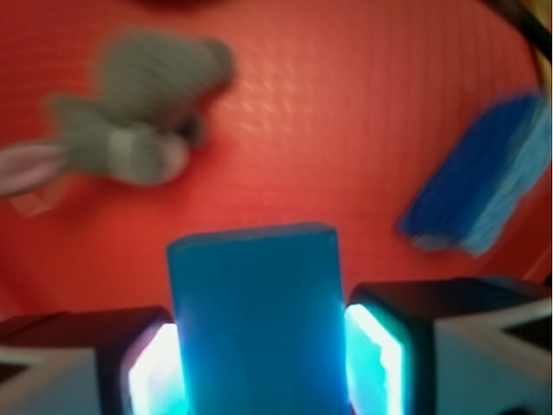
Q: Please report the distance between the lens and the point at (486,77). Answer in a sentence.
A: The point at (486,77) sits about 120 mm away.
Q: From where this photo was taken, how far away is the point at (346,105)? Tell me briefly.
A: Approximately 121 mm.
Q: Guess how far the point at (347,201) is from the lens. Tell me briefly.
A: About 125 mm.
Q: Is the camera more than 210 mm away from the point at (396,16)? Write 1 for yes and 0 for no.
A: 0
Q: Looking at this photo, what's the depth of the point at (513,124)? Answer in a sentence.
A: The depth is 100 mm.
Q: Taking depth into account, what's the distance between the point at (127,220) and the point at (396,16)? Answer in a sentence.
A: The distance is about 148 mm.
